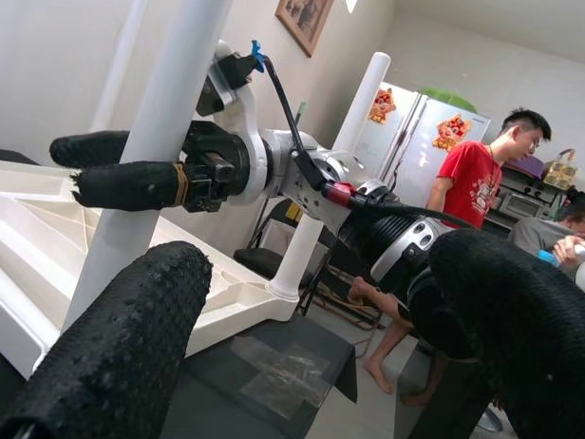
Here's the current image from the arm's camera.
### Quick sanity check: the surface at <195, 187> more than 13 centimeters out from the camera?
Yes.

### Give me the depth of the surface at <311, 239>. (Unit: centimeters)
Approximately 57.5 centimeters.

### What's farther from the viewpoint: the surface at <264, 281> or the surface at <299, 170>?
The surface at <264, 281>.

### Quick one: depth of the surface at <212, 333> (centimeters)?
Approximately 43.4 centimeters.

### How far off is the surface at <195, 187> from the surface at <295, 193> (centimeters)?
Approximately 11.5 centimeters.

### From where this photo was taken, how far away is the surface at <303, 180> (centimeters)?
Approximately 32.6 centimeters.

